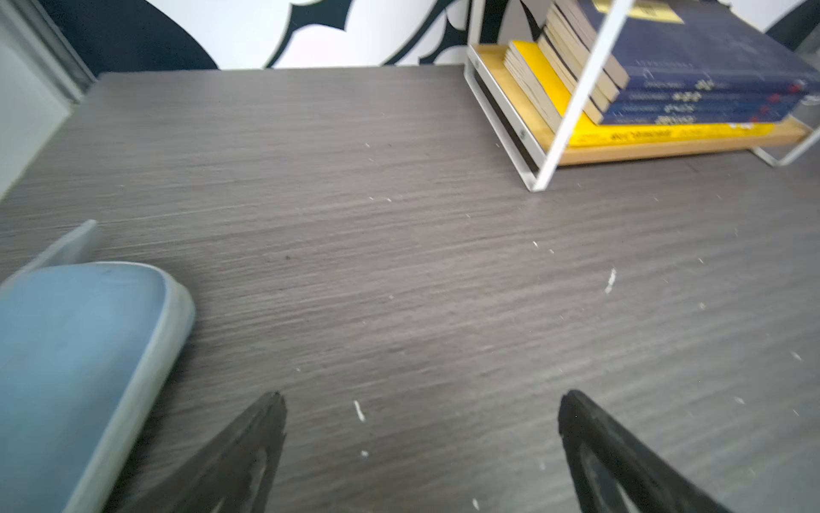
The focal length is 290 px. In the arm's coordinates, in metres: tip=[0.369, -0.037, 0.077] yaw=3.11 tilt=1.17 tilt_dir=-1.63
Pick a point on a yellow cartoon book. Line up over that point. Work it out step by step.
Yellow cartoon book: at (542, 86)
Spot straight below the gripper: (412, 443)
Error right in the image ≈ 0.112 m
Error up in the image ≈ 0.244 m
Image right, in the arm's axes = (cos(yaw), sin(yaw)) = (cos(3.11), sin(3.11)) = (-1.000, 0.032)
Image up, in the arm's axes = (-sin(yaw), cos(yaw)) = (-0.032, -1.000)
Move = error right × image right + error up × image up = 0.112 × (-1.000, 0.032) + 0.244 × (-0.032, -1.000) = (-0.120, -0.240) m
Goal = tip + move = (0.369, -0.037) + (-0.120, -0.240) = (0.249, -0.277) m
Distance to move = √((-0.120)² + (-0.240)²) = 0.268 m
Lined up before the move (within 0.02 m)? 0.268 ≥ 0.02, so no
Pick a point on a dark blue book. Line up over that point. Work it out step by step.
Dark blue book: at (684, 45)
Spot straight below the gripper: (412, 443)
Error right in the image ≈ 0.234 m
Error up in the image ≈ 0.263 m
Image right, in the arm's axes = (cos(yaw), sin(yaw)) = (cos(3.11), sin(3.11)) = (-1.000, 0.032)
Image up, in the arm's axes = (-sin(yaw), cos(yaw)) = (-0.032, -1.000)
Move = error right × image right + error up × image up = 0.234 × (-1.000, 0.032) + 0.263 × (-0.032, -1.000) = (-0.242, -0.256) m
Goal = tip + move = (0.369, -0.037) + (-0.242, -0.256) = (0.127, -0.293) m
Distance to move = √((-0.242)² + (-0.256)²) = 0.352 m
Lined up before the move (within 0.02 m)? 0.352 ≥ 0.02, so no
